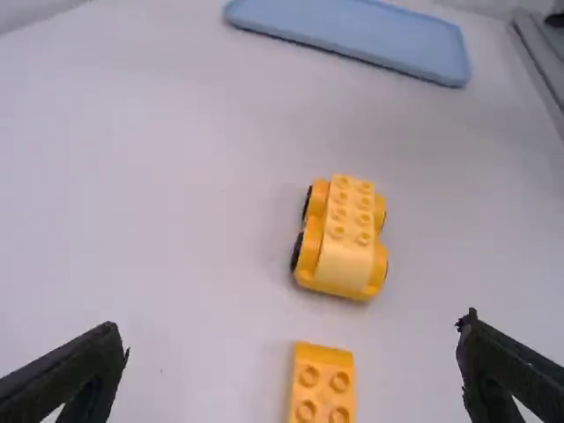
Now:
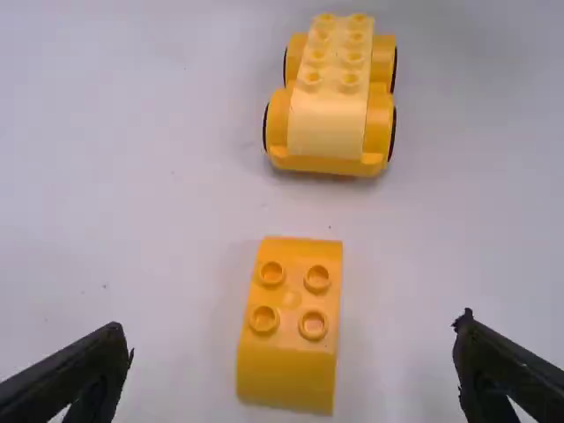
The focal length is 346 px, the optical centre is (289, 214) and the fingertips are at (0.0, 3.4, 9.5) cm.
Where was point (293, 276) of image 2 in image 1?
[324, 378]
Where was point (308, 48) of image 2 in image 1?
[332, 203]
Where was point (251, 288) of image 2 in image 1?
[294, 385]
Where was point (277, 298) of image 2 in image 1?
[313, 394]
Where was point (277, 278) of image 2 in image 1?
[314, 379]
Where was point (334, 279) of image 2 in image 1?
[351, 383]
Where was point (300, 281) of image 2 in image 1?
[329, 382]
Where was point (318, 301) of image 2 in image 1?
[341, 399]
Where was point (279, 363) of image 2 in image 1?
out of view
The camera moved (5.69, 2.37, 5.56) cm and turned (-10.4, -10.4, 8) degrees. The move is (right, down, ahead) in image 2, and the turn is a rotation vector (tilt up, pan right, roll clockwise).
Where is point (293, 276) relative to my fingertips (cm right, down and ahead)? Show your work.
Match in image 1: (324, 378)
Lens distortion: small
Corrected for the turn = (324, 378) rotated by (10.4, 10.4, -8) degrees = (403, 301)
Shift in x = 403 − 293 = 110 px
Pixels from centre = 403 − 289 = 114 px
Depth = (focal length × move right − pixels from centre × move ahead) / shift = (346 × 5.69 − 114 × 5.56) / 110 = (1968.74 − 633.84) / 110 = 1334.9 / 110 = 12.1 cm
Right of the camera = (x − centre x) × depth / focal length = (293 − 289) × 12.1 / 346 = 0.1 cm
Down from the camera = (y − centre y) × depth / focal length = (276 − 214) × 12.1 / 346 = 2.2 cm
From the fingertips = (right, down, depth) − fingertips = (0.1, 2.2, 12.1) − (0.0, 3.4, 9.5) = (0.1, -1.2, 2.6) cm
Would closing now pinch that exact spot? no
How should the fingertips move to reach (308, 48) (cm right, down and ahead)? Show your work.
Match in image 1: (332, 203)
Lens distortion: small
Corrected for the turn = (332, 203) rotated by (10.4, 10.4, -8) degrees = (393, 126)
Shift in x = 393 − 308 = 85 px
Pixels from centre = 393 − 289 = 104 px
Depth = (focal length × move right − pixels from centre × move ahead) / shift = (346 × 5.69 − 104 × 5.56) / 85 = (1968.74 − 578.24) / 85 = 1390.5 / 85 = 16.4 cm
Right of the camera = (x − centre x) × depth / focal length = (308 − 289) × 16.4 / 346 = 0.9 cm
Down from the camera = (y − centre y) × depth / focal length = (48 − 214) × 16.4 / 346 = -7.9 cm
From the fingertips = (right, down, depth) − fingertips = (0.9, -7.9, 16.4) − (0.0, 3.4, 9.5) = (0.9, -11.3, 6.9) cm
Would closing now pinch that exact spot? no
